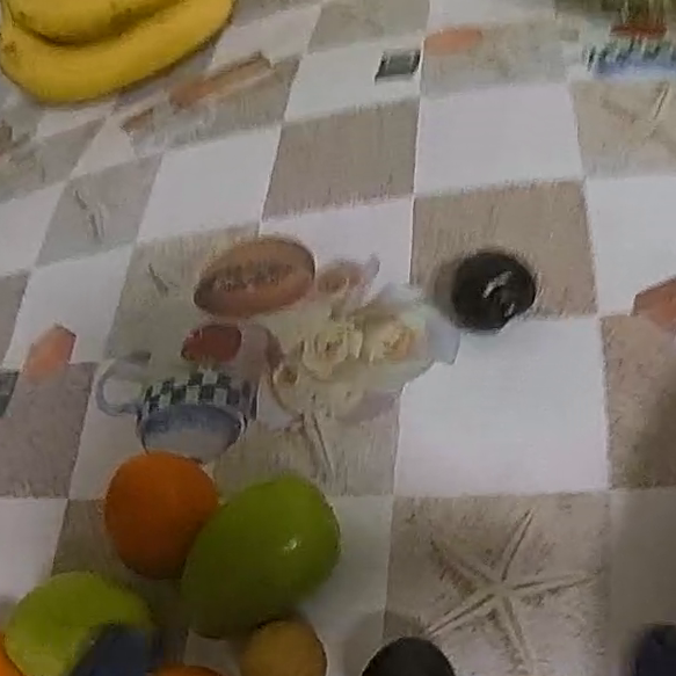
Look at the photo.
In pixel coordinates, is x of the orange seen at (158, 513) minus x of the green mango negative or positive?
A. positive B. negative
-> B.
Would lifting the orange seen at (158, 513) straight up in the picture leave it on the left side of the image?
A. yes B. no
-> A.
